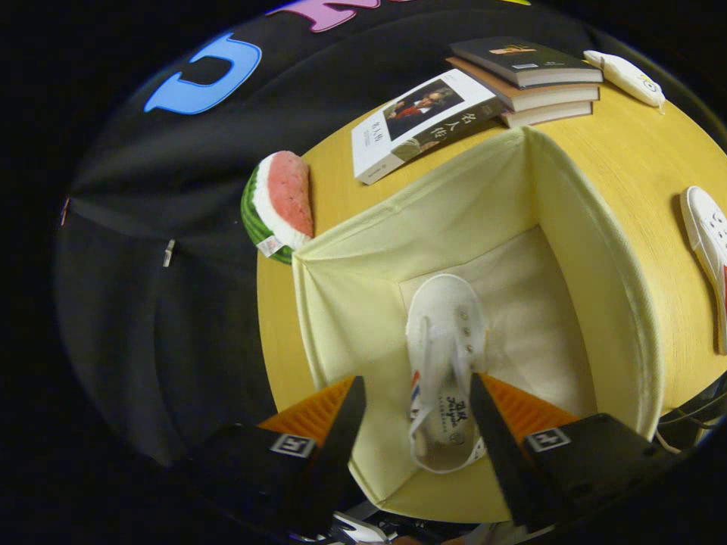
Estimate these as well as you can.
1. Okay, how far behind the white-covered book located at <418, 121> does the point at <273, 241> sit?
It's 11.2 centimeters farther away.
2. Between the pale yellow fabric storage box located at <611, 250> and the white-covered book located at <418, 121>, what's the distance?
Around 33.6 centimeters.
3. Is the camera more than 90 centimeters away from the watermelon-slice toy located at <282, 200>? Write 1 for yes and 0 for no.
0
4. please estimate depth for the pale yellow fabric storage box located at <611, 250>
That's 7.2 centimeters.
5. Could you figure out which of the point at <216, 333> and the point at <605, 266> is farther away?
The point at <216, 333> is further away.
6. distance from camera to the point at <562, 250>?
Somewhere near 16.6 centimeters.
